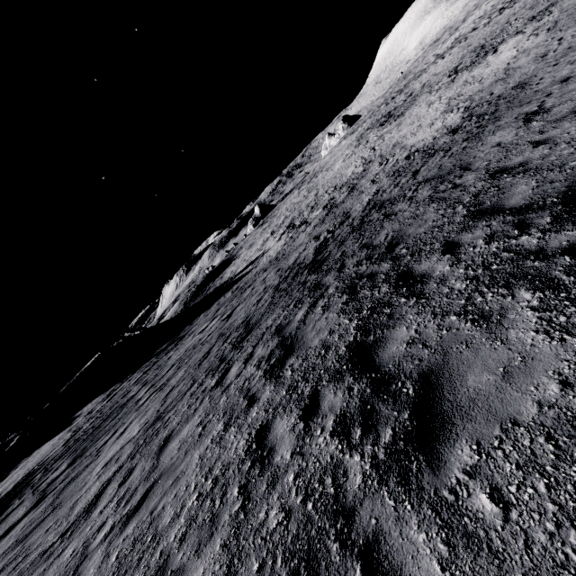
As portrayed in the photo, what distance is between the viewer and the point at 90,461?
10.6m

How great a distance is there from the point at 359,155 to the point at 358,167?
7708 mm

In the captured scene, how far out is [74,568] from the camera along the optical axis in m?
5.35

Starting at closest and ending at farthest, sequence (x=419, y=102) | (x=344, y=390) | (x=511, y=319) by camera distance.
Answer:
(x=511, y=319) → (x=344, y=390) → (x=419, y=102)

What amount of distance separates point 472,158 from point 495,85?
10.1 m

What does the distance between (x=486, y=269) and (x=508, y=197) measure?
256 cm

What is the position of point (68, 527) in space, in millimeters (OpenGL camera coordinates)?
(-5362, -5869, -7047)

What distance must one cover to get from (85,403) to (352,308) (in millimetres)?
33005

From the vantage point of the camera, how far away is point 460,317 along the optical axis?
3994 millimetres

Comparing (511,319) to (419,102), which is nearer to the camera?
(511,319)

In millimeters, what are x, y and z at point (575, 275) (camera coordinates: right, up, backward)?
(3290, 139, -3295)

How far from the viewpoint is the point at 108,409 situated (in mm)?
17391

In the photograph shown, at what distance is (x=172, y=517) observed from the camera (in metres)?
4.63

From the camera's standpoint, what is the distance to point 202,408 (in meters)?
7.67

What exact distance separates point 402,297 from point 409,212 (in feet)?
17.3

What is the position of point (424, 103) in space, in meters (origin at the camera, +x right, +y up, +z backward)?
(13.26, 17.99, -28.02)

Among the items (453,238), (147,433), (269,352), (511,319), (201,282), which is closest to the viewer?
(511,319)

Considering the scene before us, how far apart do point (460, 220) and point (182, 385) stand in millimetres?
10366

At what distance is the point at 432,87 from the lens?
31.1 meters

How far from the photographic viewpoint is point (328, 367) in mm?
5195

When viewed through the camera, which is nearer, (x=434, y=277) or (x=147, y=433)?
(x=434, y=277)

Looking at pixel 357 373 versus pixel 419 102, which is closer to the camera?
pixel 357 373

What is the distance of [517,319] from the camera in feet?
10.9
